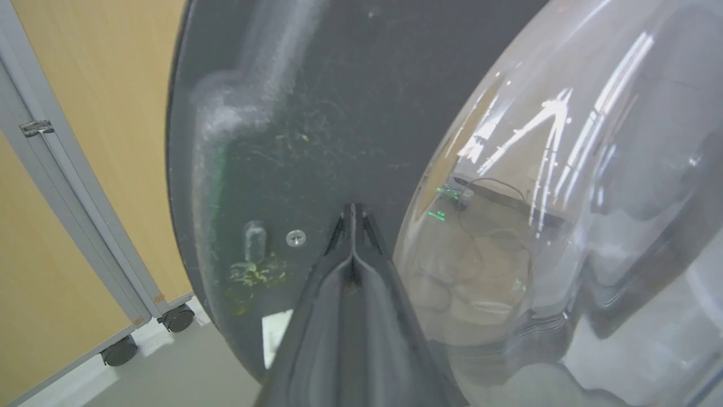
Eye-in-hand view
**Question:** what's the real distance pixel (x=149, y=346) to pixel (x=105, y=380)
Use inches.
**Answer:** Approximately 3.9 inches

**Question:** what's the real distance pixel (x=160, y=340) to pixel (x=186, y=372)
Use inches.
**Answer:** Approximately 5.5 inches

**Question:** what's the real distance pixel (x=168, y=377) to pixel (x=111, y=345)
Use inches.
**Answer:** Approximately 7.1 inches

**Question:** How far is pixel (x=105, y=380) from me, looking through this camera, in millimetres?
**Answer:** Approximately 571 millimetres

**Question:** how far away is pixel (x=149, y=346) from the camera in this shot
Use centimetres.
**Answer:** Approximately 64.1 centimetres

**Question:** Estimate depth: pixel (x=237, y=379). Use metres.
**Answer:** Approximately 0.562 metres

